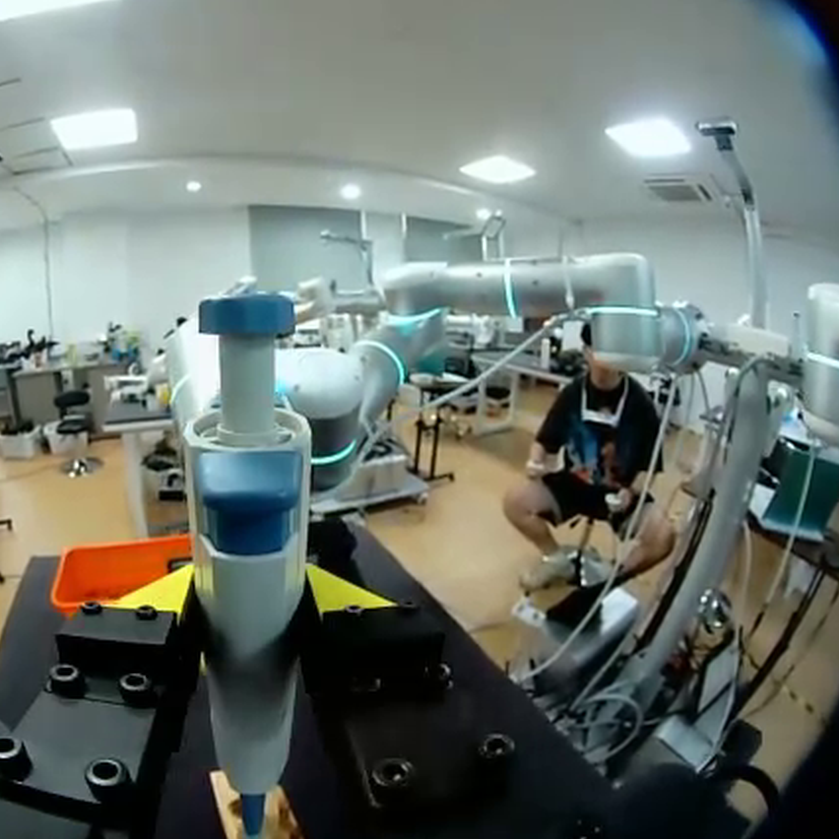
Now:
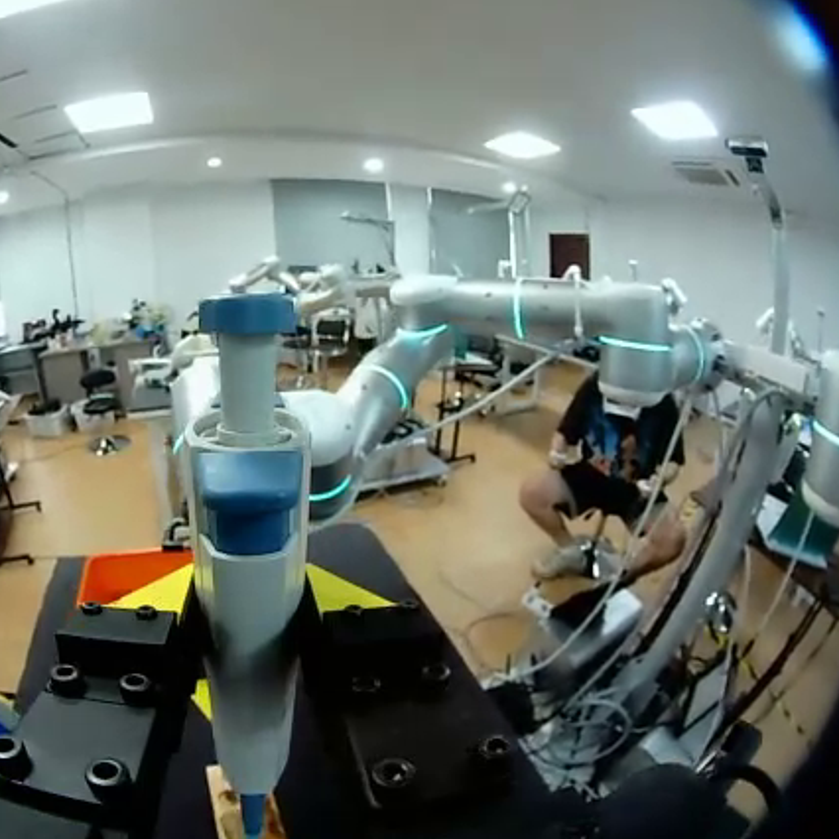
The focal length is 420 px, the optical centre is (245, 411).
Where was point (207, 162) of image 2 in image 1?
[187, 185]
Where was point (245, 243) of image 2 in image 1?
[220, 268]
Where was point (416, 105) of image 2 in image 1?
[395, 130]
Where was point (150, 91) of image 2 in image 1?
[136, 109]
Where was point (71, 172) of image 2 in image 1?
[53, 190]
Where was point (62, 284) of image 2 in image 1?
[37, 305]
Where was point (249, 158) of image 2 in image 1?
[228, 182]
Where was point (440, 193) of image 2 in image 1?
[414, 221]
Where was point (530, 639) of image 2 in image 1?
[525, 645]
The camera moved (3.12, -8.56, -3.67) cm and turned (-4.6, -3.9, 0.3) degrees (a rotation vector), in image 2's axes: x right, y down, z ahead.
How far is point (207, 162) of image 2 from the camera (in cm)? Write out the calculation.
In image 1: (187, 185)
Lens distortion: too large to triangulate
Depth by eye ~ 392.8 cm
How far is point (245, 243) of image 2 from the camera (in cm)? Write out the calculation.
In image 1: (220, 268)
Lens distortion: too large to triangulate
Depth by eye ~ 508.1 cm
